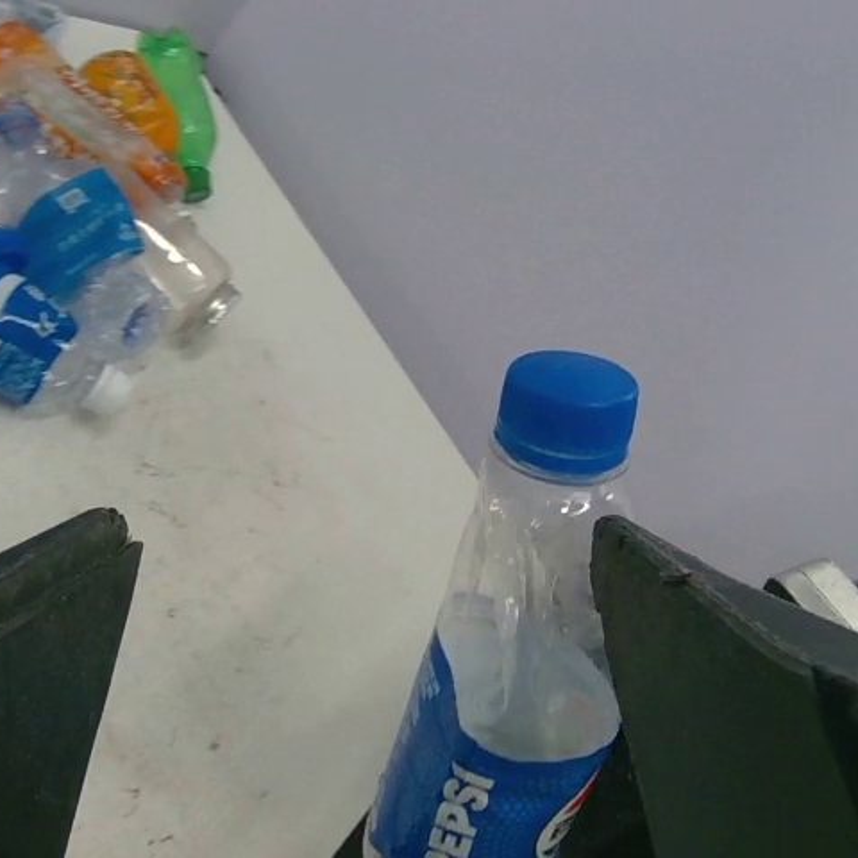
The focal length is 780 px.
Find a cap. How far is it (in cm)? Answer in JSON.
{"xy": [569, 401], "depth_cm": 15.9}
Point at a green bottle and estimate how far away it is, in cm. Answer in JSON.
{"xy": [168, 52], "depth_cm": 69.0}
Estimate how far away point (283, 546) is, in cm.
56.4
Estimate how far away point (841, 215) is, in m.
0.651
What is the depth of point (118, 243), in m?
0.502
